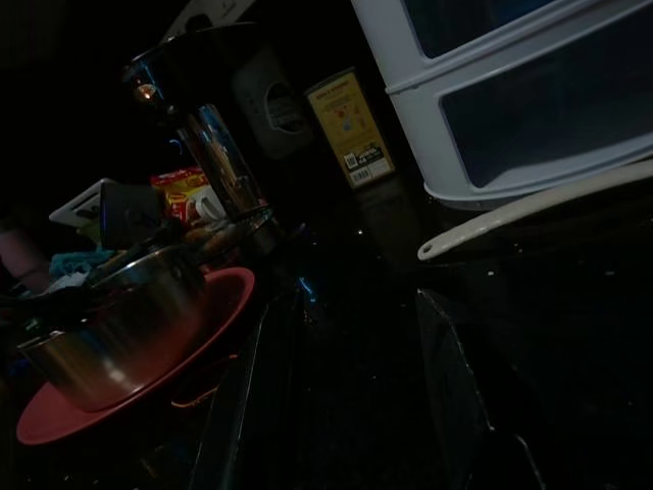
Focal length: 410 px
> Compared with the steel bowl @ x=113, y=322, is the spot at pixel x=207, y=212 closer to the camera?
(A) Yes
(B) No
(B) No
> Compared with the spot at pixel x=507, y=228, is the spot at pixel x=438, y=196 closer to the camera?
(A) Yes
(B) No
(B) No
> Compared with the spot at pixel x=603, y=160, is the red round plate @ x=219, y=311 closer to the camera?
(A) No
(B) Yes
(A) No
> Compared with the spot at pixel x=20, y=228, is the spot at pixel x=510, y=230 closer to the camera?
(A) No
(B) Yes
(B) Yes
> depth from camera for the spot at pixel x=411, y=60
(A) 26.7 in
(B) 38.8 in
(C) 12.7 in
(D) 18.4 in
(C) 12.7 in
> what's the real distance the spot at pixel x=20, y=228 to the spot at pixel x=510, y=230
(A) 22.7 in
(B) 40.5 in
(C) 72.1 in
(B) 40.5 in
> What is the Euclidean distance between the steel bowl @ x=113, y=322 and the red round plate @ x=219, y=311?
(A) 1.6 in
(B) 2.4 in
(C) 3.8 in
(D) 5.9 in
(C) 3.8 in
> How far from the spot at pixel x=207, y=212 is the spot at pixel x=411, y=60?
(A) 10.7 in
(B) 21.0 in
(B) 21.0 in
